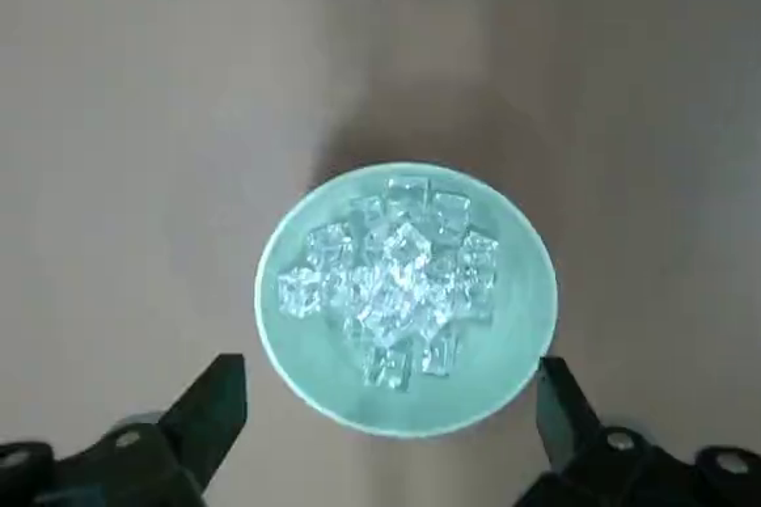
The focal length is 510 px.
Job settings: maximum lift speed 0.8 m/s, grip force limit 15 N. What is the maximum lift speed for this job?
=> The maximum lift speed is 0.8 m/s.
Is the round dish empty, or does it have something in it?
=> It has a pile of clear cubes in it.
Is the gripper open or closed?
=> The gripper is open, with its two jaws wide apart.
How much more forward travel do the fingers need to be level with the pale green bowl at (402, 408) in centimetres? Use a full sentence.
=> Only counting the approach direction, the pale green bowl at (402, 408) is forward of the fingertip plane by 9.9 cm.
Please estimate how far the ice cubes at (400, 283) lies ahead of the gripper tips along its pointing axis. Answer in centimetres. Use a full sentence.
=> The gripper's remaining advance to be level with the ice cubes at (400, 283) is 10.3 cm.
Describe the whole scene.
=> A pale green bowl holding a heap of clear, ice-like cubes sits on a plain greyish-brown surface. Two black gripper jaws reach in from the lower left and lower right corners, and a soft shadow falls behind the bowl.
